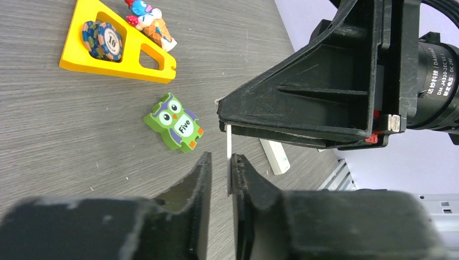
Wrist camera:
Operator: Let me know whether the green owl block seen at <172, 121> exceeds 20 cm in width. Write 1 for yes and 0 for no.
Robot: 0
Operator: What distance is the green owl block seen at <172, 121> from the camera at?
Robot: Roughly 0.287 m.
